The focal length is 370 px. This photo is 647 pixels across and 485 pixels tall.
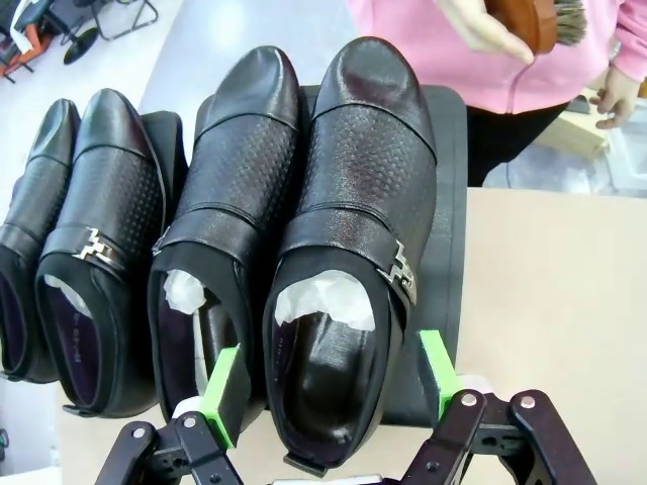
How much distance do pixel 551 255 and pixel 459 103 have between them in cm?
18.3

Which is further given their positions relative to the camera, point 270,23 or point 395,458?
point 270,23

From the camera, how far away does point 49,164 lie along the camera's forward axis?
26.2 centimetres

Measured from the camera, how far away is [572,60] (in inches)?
13.60

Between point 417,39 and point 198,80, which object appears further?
point 198,80

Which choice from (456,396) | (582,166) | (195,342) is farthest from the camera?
(582,166)

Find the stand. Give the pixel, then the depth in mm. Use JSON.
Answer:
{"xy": [450, 202], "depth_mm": 244}

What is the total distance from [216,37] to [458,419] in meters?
2.061

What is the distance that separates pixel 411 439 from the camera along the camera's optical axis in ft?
0.985

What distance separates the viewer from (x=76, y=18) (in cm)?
188.5

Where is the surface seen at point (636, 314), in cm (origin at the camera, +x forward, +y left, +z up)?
(27.9, -32.6, -6.9)

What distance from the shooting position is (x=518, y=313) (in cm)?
30.9

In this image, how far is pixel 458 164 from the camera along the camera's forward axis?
0.242 m

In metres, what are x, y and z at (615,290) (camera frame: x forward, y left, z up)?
(0.291, -0.298, -0.043)

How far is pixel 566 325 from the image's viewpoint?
0.295 m

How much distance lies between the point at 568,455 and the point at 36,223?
1.183 ft

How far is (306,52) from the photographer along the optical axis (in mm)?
1513

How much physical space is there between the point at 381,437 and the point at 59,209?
1.173 feet
